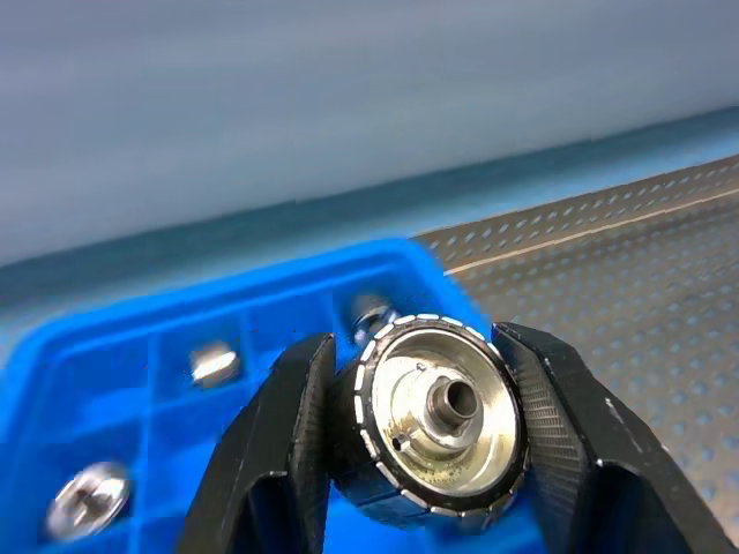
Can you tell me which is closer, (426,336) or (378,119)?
(426,336)

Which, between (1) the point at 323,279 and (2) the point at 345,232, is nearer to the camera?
(1) the point at 323,279

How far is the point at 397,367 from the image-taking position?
88 millimetres

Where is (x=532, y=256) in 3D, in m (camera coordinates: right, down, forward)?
(0.133, -0.018, 0.378)

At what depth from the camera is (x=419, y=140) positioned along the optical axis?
1.508 feet

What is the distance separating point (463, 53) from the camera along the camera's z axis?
16.54 inches

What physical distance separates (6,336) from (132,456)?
19.1 cm

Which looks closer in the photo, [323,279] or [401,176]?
[323,279]

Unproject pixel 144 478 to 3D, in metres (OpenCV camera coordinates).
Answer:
(-0.097, 0.086, 0.193)

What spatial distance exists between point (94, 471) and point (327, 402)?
181mm

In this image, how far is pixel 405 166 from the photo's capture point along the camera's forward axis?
18.59 inches

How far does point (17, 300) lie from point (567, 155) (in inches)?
21.44

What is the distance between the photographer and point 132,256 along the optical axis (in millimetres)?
406

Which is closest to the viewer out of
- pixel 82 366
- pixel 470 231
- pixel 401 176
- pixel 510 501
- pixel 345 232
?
pixel 510 501

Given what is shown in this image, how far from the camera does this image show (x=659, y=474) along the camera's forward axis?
6.1cm

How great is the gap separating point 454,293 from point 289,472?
0.191 meters

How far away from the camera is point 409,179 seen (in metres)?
0.477

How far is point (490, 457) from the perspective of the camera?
0.083 meters

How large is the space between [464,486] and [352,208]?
0.382m

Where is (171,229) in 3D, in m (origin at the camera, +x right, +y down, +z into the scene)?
(-0.192, -0.048, 0.436)

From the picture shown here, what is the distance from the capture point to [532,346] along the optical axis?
0.277ft

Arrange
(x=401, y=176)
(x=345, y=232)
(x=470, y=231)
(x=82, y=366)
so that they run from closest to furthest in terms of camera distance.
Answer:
(x=82, y=366) < (x=470, y=231) < (x=345, y=232) < (x=401, y=176)
